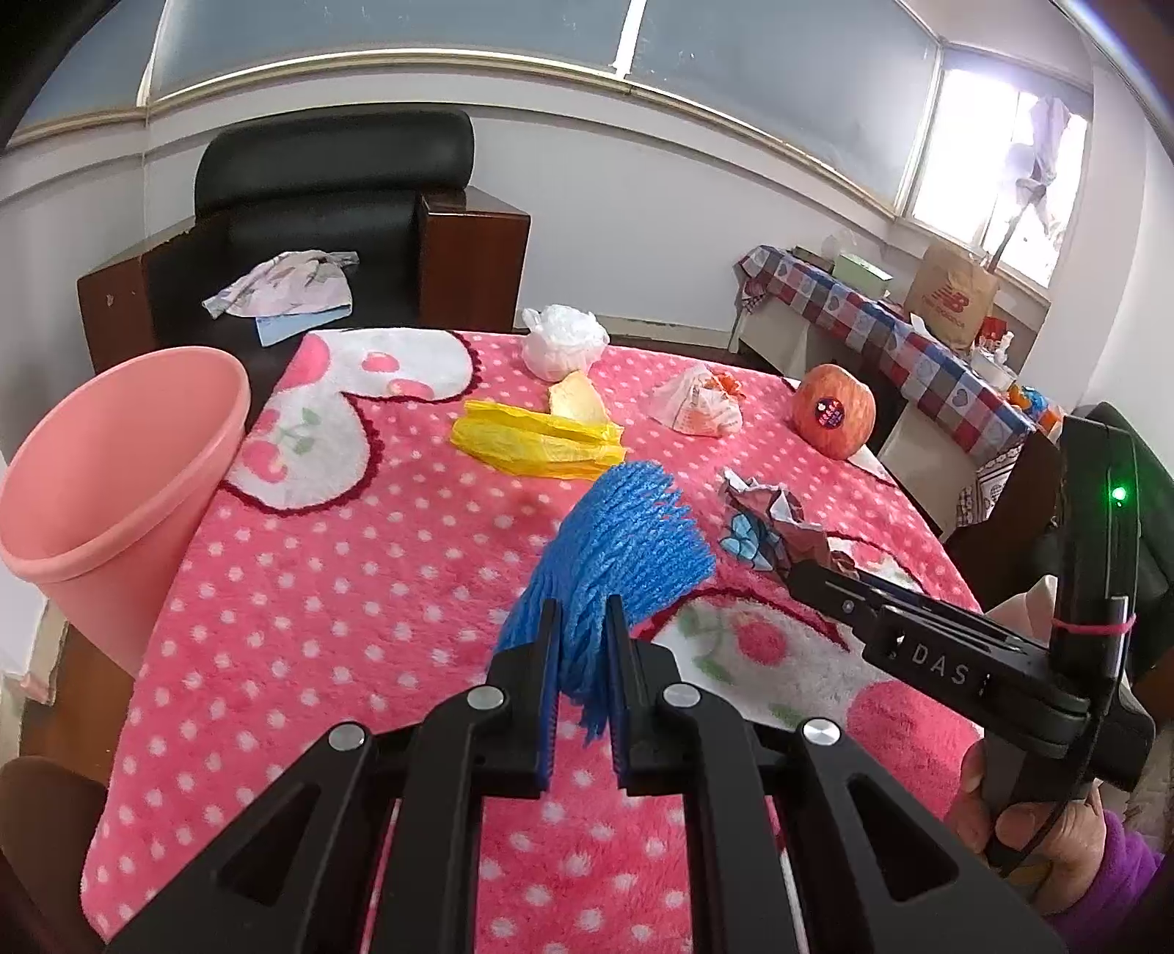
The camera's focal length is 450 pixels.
- Set the gripper width for the printed wrapper at (694, 408): how wide is it?
- 50 mm
- quick check: the white bag at (562, 342) or the pink dotted counter at (353, 588) closer to cam?
- the pink dotted counter
- So how far is the yellow bag at (536, 445) from the white bag at (562, 342)?
- 98 mm
- Let me check the distance from the printed wrapper at (694, 408) to the pink dotted counter at (353, 588).
- 242 mm
